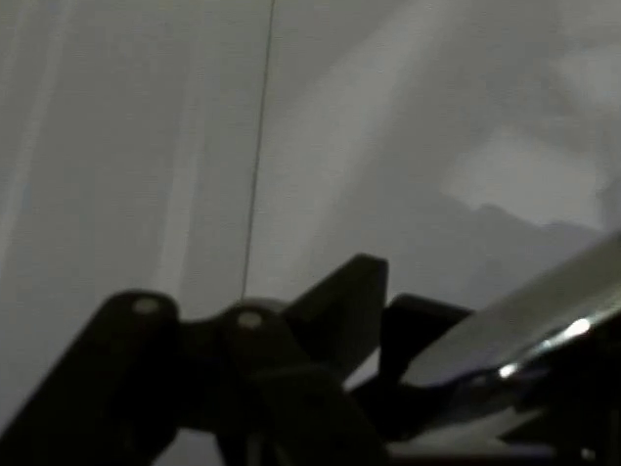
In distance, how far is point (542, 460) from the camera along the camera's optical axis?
3.92 inches

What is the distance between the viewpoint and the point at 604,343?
12.3cm

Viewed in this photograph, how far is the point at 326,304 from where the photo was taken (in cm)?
14.9

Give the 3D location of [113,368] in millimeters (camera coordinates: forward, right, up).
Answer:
(108, -30, -21)

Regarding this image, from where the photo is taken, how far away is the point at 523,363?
4.89 inches

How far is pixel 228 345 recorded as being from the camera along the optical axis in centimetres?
12.0

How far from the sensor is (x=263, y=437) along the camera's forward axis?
0.325ft

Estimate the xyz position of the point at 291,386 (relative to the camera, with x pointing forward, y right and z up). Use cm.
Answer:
(10.1, -0.3, -2.1)

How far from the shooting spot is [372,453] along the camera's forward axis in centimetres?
8.9

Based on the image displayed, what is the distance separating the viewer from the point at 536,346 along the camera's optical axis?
0.126 m

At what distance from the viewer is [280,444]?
0.297ft
